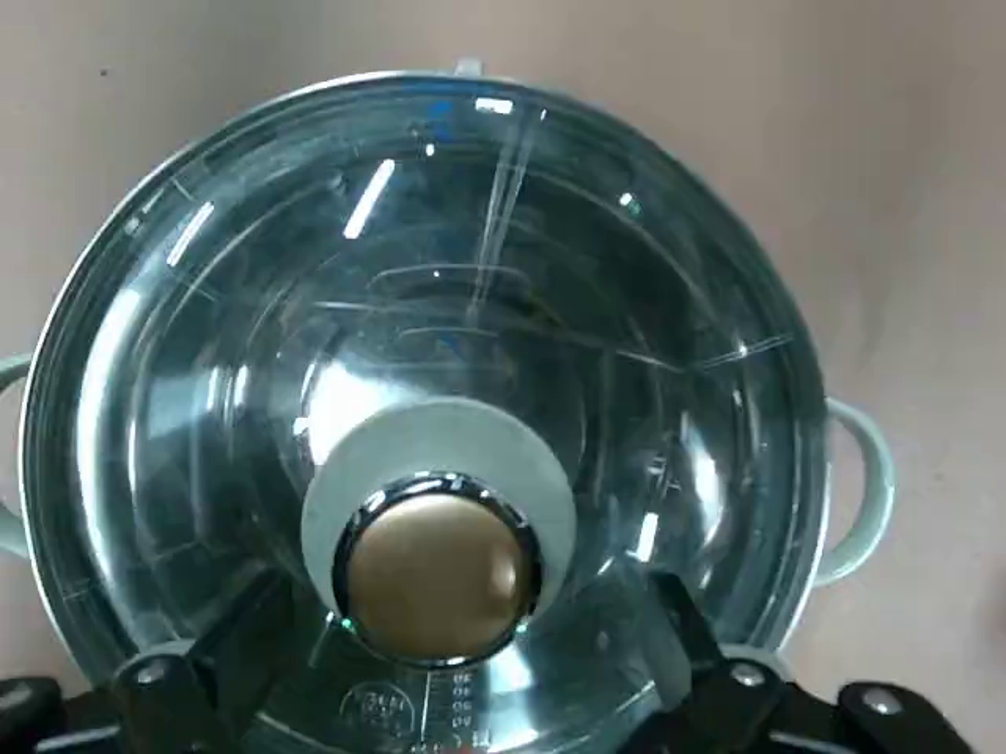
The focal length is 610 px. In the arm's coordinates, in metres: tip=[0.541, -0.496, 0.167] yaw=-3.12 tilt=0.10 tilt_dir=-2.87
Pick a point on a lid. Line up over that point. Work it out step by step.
Lid: pixel (425, 346)
Spot straight below the gripper: (473, 583)
Error right in the image: about -0.013 m
Error up in the image: about 0.059 m
Image right, in the arm's axes = (cos(yaw), sin(yaw)) = (cos(-3.12), sin(-3.12)) = (-1.000, -0.022)
Image up, in the arm's axes = (-sin(yaw), cos(yaw)) = (0.022, -1.000)
Move = error right * image right + error up * image up = -0.013 * (-1.000, -0.022) + 0.059 * (0.022, -1.000) = (0.014, -0.059) m
New position = tip + move = (0.541, -0.496) + (0.014, -0.059) = (0.555, -0.555) m
Distance to move = sqrt(0.014^2 + (-0.059)^2) = 0.061 m
Lined up already (within 0.02 m)? 0.061 >= 0.02, so no
